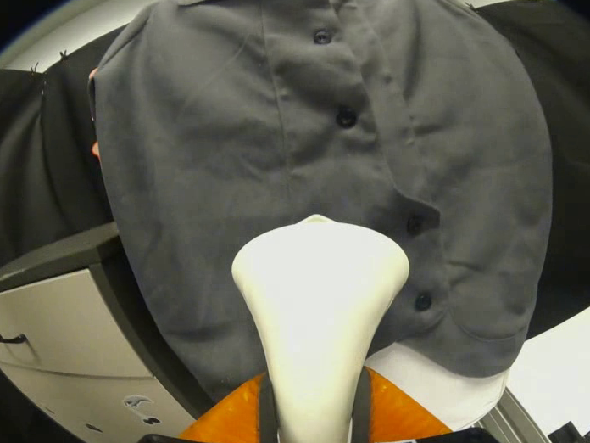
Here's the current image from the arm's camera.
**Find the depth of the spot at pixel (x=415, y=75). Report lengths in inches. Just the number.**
7.9

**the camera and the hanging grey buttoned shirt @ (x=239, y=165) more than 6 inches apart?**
Yes.

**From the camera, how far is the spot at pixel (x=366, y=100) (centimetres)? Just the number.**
19.5

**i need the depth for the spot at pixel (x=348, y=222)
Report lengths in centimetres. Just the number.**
19.8

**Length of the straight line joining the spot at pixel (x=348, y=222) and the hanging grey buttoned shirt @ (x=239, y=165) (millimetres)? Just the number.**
98

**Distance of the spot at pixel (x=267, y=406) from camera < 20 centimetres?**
Yes.

